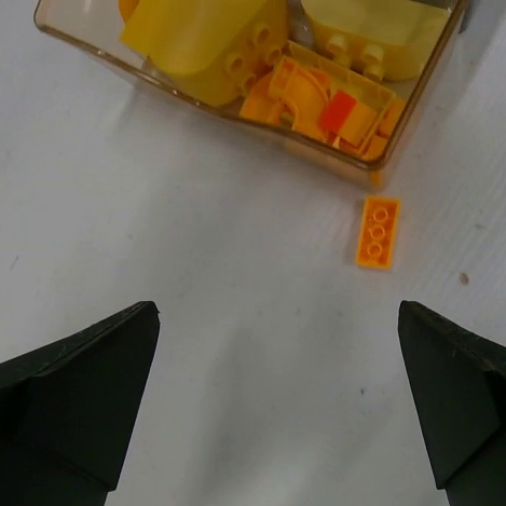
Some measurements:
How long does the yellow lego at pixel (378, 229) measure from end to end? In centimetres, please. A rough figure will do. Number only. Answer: 3
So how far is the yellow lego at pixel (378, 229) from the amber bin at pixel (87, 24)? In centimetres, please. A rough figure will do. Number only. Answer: 16
